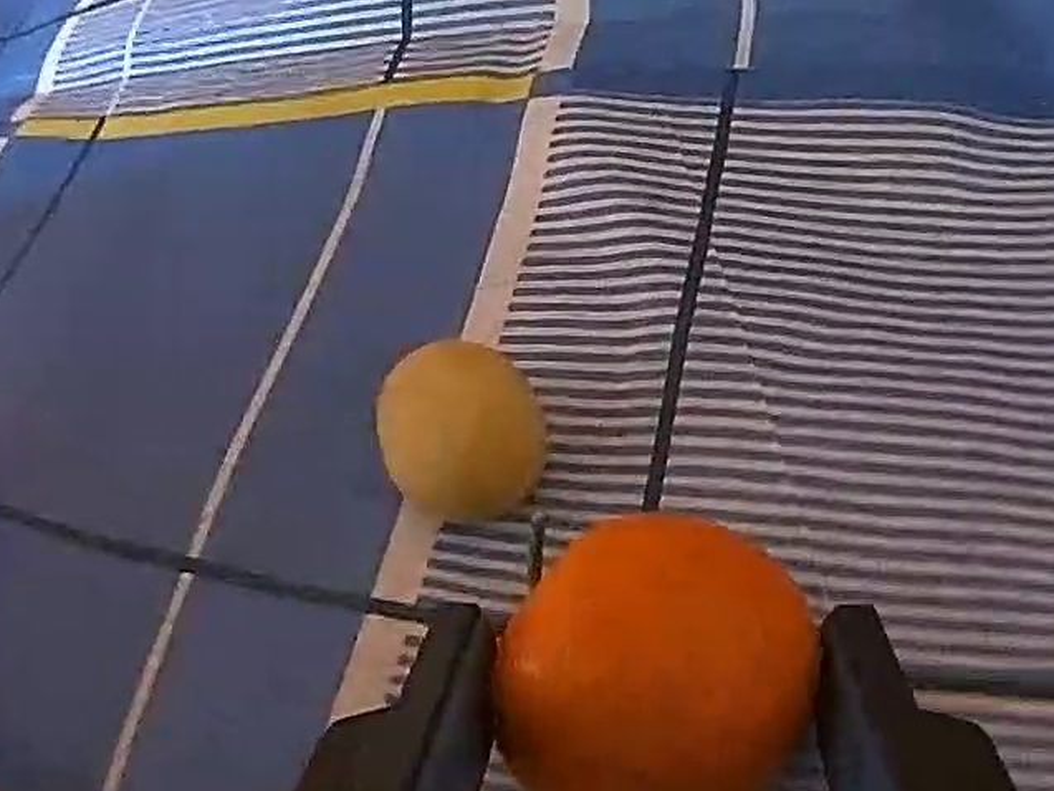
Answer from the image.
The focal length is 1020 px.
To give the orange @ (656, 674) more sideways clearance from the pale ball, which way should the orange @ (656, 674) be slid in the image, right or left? right
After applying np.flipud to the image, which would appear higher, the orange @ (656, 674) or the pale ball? the orange
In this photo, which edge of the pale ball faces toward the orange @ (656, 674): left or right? right
